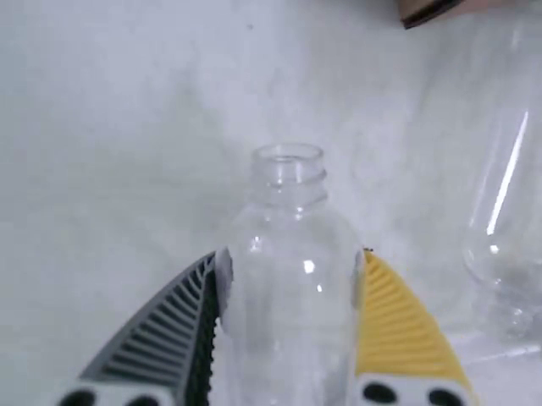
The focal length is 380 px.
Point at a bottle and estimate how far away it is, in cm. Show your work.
Pixel: (501, 253)
Endpoints: (502, 21), (502, 334)
Size in the image = 334 - 21 = 313 px
Actual size ~ 12.8 cm
Depth = focal length * actual size / size in the image = 380 * 12.8 / 313 = 15.5 cm
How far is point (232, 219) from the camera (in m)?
0.162
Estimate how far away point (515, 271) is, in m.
0.161
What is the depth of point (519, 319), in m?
0.167
